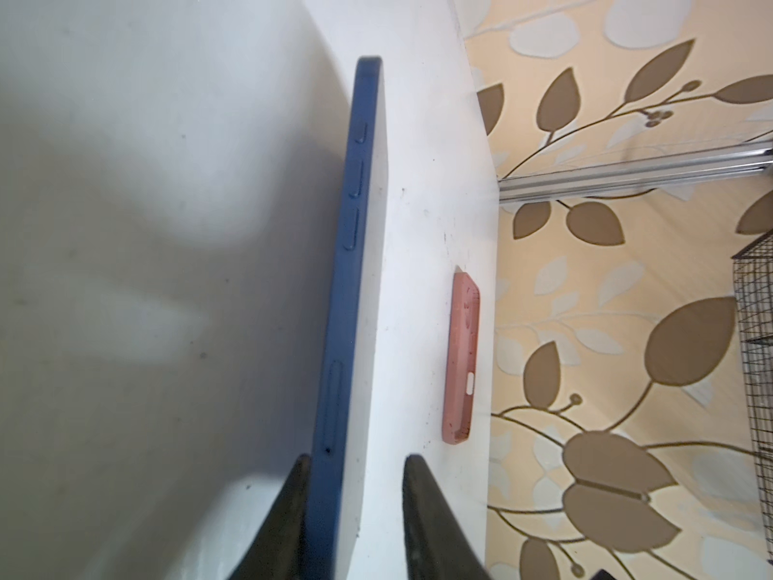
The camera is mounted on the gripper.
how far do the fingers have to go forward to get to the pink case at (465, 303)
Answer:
roughly 22.1cm
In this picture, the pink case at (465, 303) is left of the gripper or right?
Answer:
right
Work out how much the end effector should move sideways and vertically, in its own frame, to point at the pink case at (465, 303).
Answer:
right: 10.6cm; down: 6.8cm
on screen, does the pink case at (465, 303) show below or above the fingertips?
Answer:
above
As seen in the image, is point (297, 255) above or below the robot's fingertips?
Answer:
above
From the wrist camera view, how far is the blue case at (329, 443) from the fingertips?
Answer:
roughly 3.2cm
